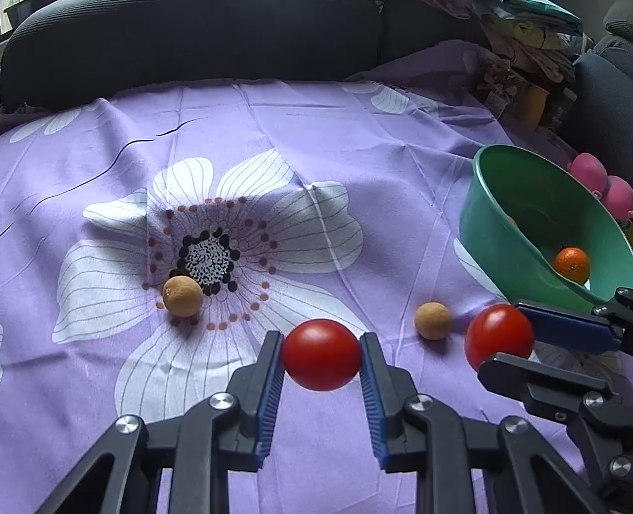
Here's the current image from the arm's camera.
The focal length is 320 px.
### Find a dark sofa cushion. Give the pixel, then the depth in inches.
(193, 41), 16.4 in

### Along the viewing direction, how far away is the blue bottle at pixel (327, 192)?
not in view

### distance camera the bowl
7.8 in

### Give a pixel on the purple flowered cloth, and its distance along the optical axis in inches.
(272, 129), 14.0 in

